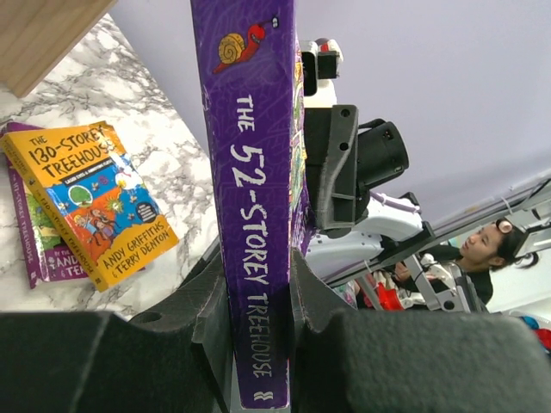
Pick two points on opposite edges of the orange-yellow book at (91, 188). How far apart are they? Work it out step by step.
Actual size ≈ 19.7 cm
Endpoints: (51, 129), (144, 266)
Size in pixels = √((144 - 51)² + (266 - 129)²) = 166 px
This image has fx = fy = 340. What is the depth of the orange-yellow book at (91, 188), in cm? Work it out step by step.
Depth = focal length · actual size / size in pixels = 340 · 19.7 / 166 = 40.3 cm
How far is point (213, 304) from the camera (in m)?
0.085
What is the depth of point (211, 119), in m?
0.077
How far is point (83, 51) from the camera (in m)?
0.585
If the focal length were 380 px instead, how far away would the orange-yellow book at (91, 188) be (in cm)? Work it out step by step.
Depth = focal length · actual size / size in pixels = 380 · 19.7 / 166 = 45.1 cm
